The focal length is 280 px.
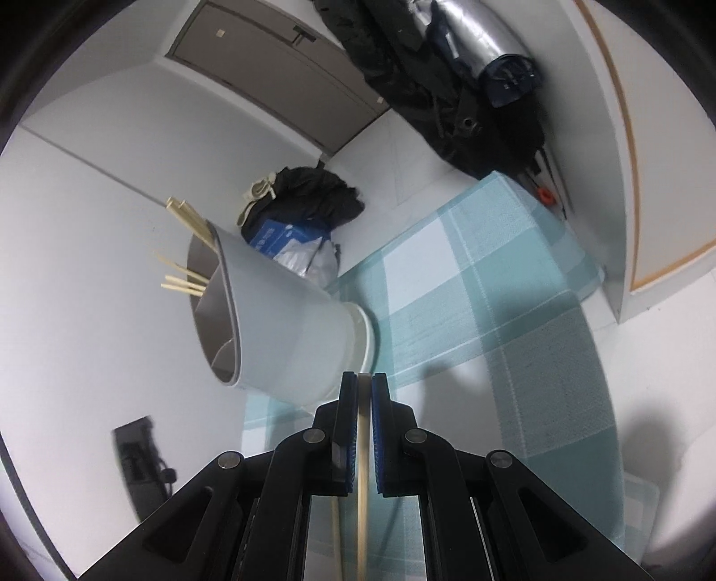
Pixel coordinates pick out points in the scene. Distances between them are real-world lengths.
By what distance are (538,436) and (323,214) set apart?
129.0 cm

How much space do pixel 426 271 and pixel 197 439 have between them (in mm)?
1096

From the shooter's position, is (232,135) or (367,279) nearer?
(367,279)

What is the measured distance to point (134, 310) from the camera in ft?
2.72

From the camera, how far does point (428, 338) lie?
0.20 meters

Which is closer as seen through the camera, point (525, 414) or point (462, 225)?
point (525, 414)

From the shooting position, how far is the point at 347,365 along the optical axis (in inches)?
8.63

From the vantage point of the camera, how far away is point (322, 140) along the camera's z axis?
2164 mm

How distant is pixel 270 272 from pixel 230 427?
3.504 ft

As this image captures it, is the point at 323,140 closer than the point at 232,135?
No

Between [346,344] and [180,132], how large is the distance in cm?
195.5

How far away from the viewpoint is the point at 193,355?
0.98 metres

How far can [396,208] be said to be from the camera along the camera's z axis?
112.0cm

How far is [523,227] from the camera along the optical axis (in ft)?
0.57

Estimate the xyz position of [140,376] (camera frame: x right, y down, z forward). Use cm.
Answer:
(-86.1, 25.6, 77.4)

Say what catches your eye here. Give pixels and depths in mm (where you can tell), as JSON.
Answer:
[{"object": "chopstick", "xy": [362, 469]}, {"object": "holder", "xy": [281, 322], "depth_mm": 183}]

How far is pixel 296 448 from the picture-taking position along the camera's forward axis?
0.236 feet

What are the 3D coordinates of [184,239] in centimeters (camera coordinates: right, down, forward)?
(-87.8, -34.2, 109.7)
